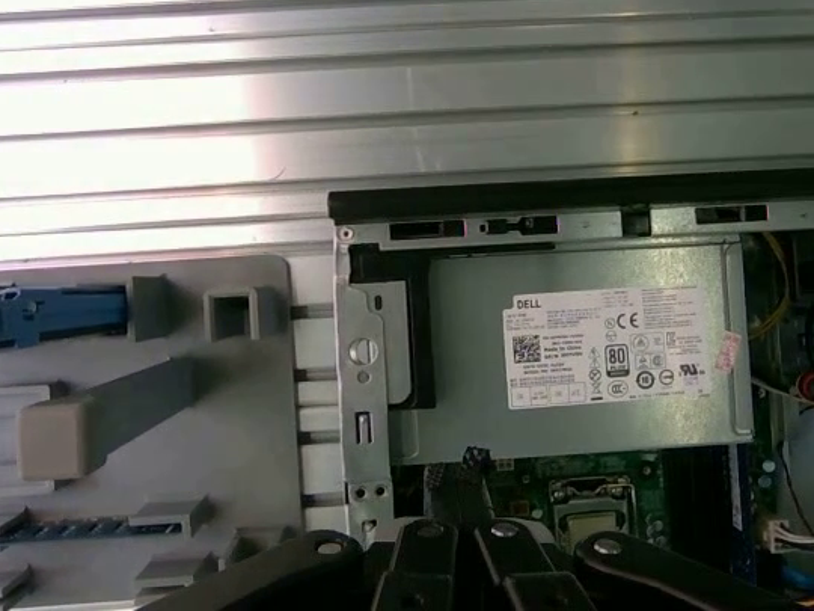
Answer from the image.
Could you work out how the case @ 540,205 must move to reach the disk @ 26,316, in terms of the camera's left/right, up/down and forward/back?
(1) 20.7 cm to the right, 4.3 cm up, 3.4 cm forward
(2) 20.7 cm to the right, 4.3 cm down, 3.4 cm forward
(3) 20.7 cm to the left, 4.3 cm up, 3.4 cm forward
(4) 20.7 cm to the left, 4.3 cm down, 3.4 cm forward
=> 4
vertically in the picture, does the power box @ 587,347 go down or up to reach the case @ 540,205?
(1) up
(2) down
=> 1
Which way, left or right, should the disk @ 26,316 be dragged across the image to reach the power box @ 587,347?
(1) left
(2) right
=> 2
